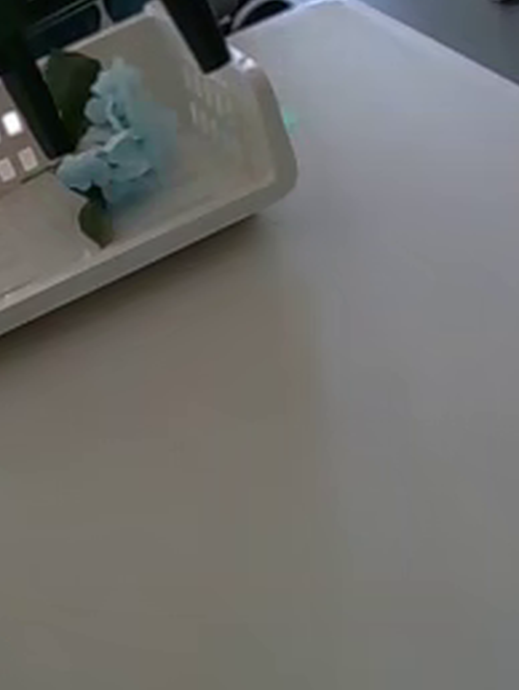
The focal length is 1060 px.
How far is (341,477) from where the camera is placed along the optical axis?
668 millimetres

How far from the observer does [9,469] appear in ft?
2.448

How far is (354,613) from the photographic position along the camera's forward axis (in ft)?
1.926

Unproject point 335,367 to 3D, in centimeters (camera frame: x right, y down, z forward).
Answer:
(5.2, 1.7, 74.8)

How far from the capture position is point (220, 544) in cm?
64.8

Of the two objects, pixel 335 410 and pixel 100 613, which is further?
pixel 335 410

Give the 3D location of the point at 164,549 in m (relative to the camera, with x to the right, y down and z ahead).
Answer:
(-0.060, 0.129, 0.654)

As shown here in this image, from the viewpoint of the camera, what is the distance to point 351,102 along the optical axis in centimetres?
103.9

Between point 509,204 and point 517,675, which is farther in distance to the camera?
point 509,204

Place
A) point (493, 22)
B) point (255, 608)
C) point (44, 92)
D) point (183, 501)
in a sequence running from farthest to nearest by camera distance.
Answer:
point (493, 22), point (183, 501), point (255, 608), point (44, 92)

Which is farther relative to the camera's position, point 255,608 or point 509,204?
point 509,204

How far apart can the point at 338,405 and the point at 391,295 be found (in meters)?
0.119

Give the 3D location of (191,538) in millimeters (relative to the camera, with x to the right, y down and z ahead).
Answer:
(-43, 122, 655)

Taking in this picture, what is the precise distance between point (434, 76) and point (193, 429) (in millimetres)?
487

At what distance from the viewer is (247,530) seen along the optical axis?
2.137ft

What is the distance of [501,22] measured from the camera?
278.1cm

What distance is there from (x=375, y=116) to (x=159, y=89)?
21.3 centimetres

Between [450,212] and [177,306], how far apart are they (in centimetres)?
22.8

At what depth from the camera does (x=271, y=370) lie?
0.764m

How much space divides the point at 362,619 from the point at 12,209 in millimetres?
603

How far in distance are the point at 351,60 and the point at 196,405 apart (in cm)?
50.9

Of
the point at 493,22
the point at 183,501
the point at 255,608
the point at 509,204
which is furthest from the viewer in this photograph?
the point at 493,22

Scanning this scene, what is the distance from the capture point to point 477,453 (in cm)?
66.0
